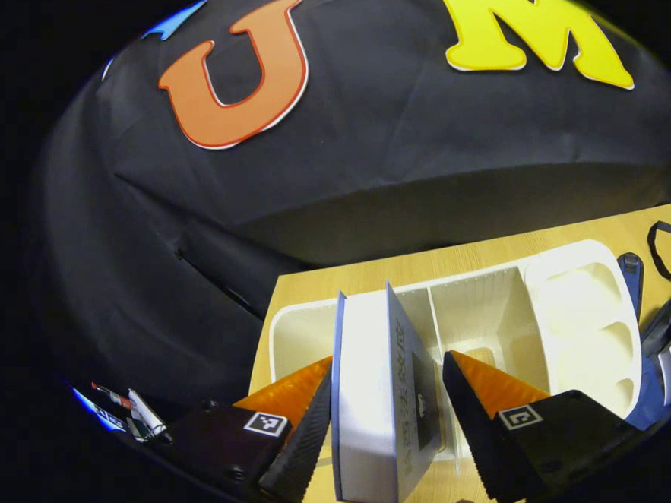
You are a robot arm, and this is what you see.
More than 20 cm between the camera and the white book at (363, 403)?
nope
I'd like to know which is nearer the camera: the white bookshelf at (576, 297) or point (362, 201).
white bookshelf at (576, 297)
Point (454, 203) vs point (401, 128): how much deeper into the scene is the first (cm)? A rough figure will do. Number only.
6
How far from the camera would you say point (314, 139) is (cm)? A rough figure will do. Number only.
32
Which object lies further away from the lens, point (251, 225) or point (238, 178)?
point (251, 225)
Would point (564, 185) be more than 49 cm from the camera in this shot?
nope
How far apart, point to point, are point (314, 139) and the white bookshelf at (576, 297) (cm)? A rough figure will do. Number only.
38
